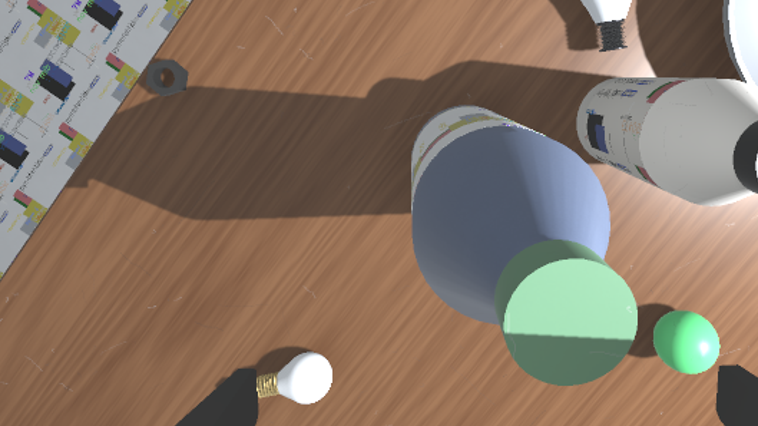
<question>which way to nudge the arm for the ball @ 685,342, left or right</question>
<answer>Right</answer>
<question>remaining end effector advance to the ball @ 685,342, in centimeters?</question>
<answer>20.2 centimeters</answer>
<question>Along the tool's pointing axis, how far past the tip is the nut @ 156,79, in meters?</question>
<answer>0.211 meters</answer>
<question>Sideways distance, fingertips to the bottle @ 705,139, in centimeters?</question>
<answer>Right: 9.7 centimeters</answer>
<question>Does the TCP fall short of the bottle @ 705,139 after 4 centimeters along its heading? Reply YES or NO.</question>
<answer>YES</answer>
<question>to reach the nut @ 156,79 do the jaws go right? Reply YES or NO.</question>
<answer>NO</answer>
